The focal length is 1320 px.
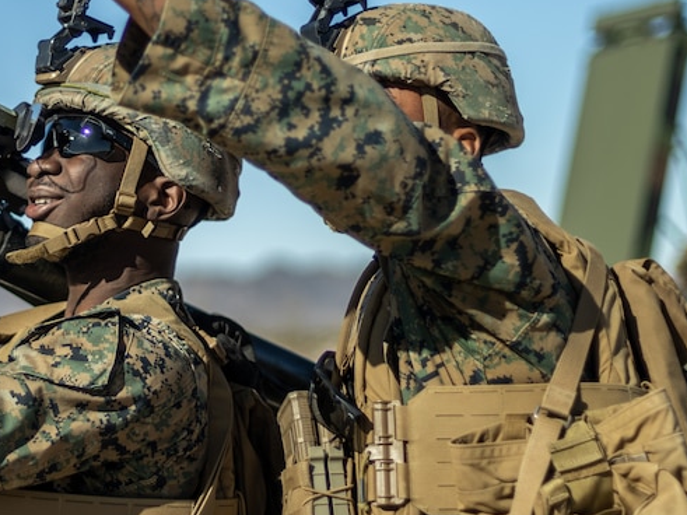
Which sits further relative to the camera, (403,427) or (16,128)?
(16,128)

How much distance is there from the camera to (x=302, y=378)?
3.95 metres

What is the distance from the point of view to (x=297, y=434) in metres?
2.99

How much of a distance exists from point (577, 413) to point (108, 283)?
53.9 inches

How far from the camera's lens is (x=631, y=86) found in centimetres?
1695

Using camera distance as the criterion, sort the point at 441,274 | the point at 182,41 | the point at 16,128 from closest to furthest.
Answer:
1. the point at 182,41
2. the point at 441,274
3. the point at 16,128

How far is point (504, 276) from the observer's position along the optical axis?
2.54 meters

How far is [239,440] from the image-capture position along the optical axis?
3.48 m

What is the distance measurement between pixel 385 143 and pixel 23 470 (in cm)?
119

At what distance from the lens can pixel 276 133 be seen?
2.23m

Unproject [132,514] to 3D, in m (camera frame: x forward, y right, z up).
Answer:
(3.15, -0.51, -0.62)

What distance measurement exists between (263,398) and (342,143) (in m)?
1.53

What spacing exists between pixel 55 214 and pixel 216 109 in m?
1.34

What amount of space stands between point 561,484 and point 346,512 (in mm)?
504

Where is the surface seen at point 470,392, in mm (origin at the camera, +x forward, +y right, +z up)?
(2726, 257, -275)

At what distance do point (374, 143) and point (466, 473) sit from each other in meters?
0.78

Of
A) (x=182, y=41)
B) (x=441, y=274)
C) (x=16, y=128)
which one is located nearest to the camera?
(x=182, y=41)

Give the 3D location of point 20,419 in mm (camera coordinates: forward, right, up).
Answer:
(2827, -702, -352)

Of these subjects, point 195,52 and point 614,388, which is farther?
point 614,388

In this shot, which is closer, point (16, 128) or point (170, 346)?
point (170, 346)

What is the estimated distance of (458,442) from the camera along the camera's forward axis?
271cm

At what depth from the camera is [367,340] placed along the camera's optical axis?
3.00 metres

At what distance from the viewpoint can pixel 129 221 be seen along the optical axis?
11.2ft
